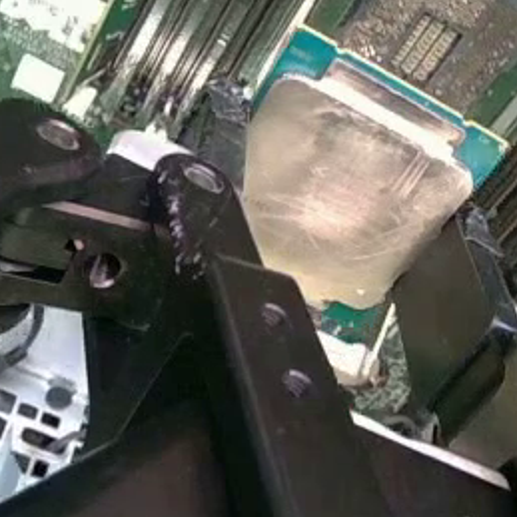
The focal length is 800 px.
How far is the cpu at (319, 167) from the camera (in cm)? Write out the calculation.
Physical size ≈ 4.1 cm
Edge pixels: (249, 126), (433, 235)
Size in the image = sqrt((433 - 249)^2 + (235 - 126)^2) = 214 px
Depth = focal length * physical size / size in the image = 800 * 4.1 / 214 = 15.3 cm
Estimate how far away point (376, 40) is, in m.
0.23
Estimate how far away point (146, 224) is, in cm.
10.7
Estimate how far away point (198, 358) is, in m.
0.09
